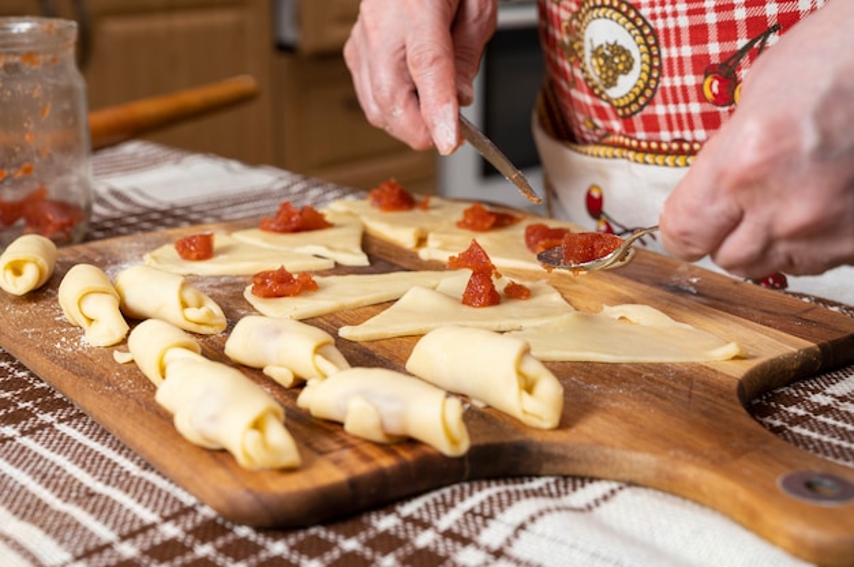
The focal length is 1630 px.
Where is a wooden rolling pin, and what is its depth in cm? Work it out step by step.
Location: (165, 109)
Endpoints: (90, 131), (257, 83)
Size in the image = sqrt((257 - 90)**2 + (131 - 83)**2) = 174 px
Real size ~ 11.0 cm
Depth = focal length * real size / size in the image = 1630 * 11.0 / 174 = 103.0 cm
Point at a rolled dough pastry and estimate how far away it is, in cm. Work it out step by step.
Location: (453, 311)
Endpoints: (339, 330), (565, 300)
Size in the image = sqrt((565 - 339)**2 + (330 - 300)**2) = 228 px
Real size ~ 10.8 cm
Depth = focal length * real size / size in the image = 1630 * 10.8 / 228 = 77.2 cm
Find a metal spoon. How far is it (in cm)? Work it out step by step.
Location: (598, 262)
Endpoints: (542, 263), (658, 228)
Size in the image = sqrt((658 - 542)**2 + (263 - 228)**2) = 121 px
Real size ~ 6.0 cm
Depth = focal length * real size / size in the image = 1630 * 6.0 / 121 = 80.8 cm
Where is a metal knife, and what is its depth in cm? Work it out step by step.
Location: (497, 158)
Endpoints: (460, 113), (539, 202)
Size in the image = sqrt((539 - 460)**2 + (202 - 113)**2) = 119 px
Real size ~ 6.3 cm
Depth = focal length * real size / size in the image = 1630 * 6.3 / 119 = 86.3 cm
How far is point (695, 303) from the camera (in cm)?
79.9
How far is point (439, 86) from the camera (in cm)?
87.0
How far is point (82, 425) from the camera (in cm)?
68.6
